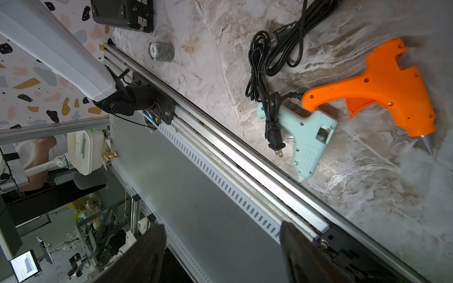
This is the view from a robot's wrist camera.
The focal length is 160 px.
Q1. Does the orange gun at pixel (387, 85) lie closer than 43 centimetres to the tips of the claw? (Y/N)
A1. Y

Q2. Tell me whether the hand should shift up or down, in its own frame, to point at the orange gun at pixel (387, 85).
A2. up

